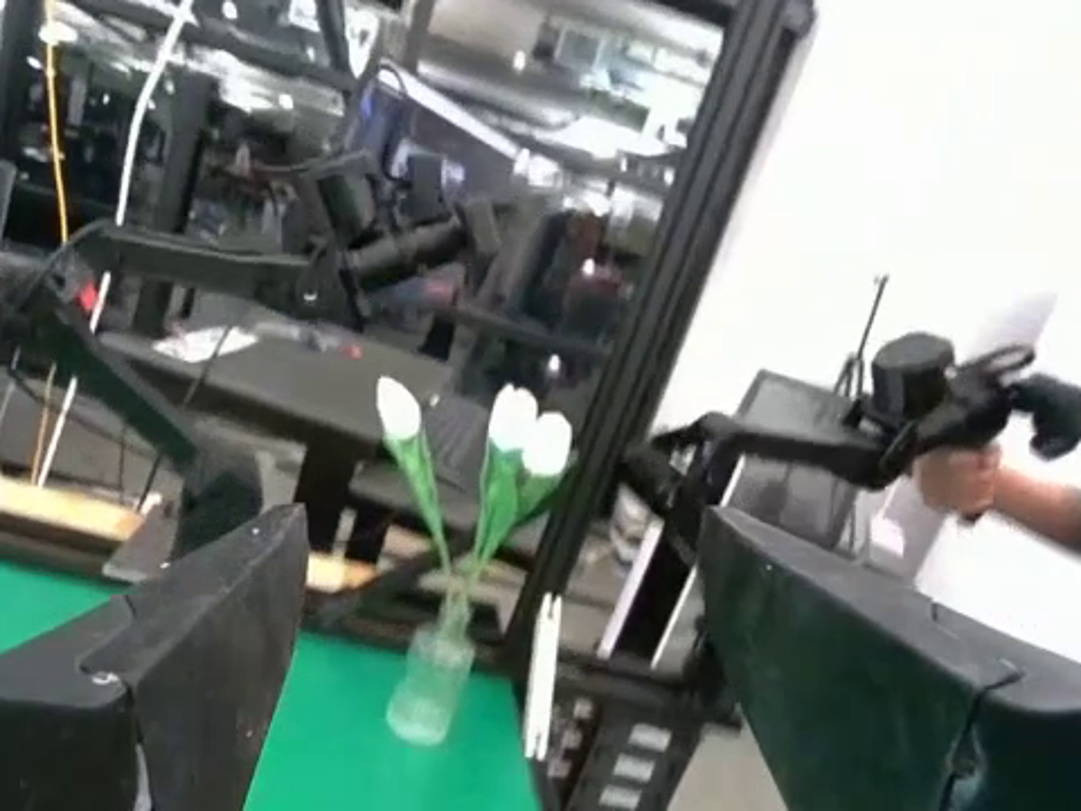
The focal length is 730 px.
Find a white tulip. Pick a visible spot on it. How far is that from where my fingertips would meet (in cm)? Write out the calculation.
Where the fingertips would meet: pixel (509, 540), depth ≈ 11.0 cm
White tulip: pixel (397, 404), depth ≈ 61.0 cm
Forward = object depth − fingertip depth = 61.0 − 11.0 = 50.0 cm
Right of the fingertips ≈ -4.7 cm
Down from the fingertips ≈ -2.6 cm
Straight-line distance = √(forward² + right² + down²) = √(50.0² + (-4.7)² + (-2.6)²) = 50.3 cm
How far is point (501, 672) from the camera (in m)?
0.805
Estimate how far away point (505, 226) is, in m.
0.676
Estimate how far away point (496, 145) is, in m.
1.361
